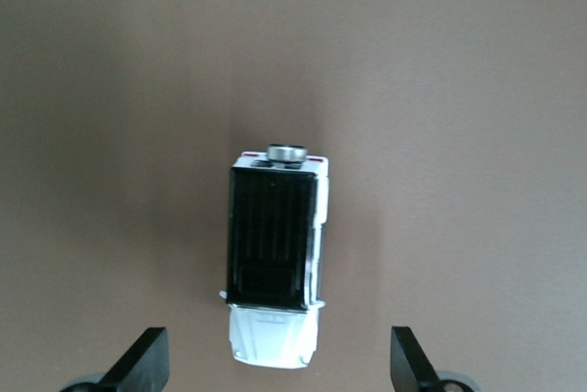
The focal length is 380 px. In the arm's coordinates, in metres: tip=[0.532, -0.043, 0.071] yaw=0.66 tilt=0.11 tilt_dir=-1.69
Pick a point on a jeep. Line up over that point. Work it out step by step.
Jeep: at (273, 245)
Spot straight below the gripper: (284, 318)
Gap right in the picture: about -0.004 m
Gap up in the picture: about 0.036 m
Picture right, in the arm's axes = (cos(yaw), sin(yaw)) = (cos(0.66), sin(0.66)) = (0.790, 0.613)
Picture up, in the arm's axes = (-sin(yaw), cos(yaw)) = (-0.613, 0.790)
Move = gap right * picture right + gap up * picture up = -0.004 * (0.790, 0.613) + 0.036 * (-0.613, 0.790) = (-0.025, 0.026) m
Target = tip + move = (0.532, -0.043) + (-0.025, 0.026) = (0.507, -0.017) m
Length of the move = sqrt((-0.025)^2 + 0.026^2) = 0.036 m
Lined up before moving (within 0.02 m)? 0.036 >= 0.02, so no
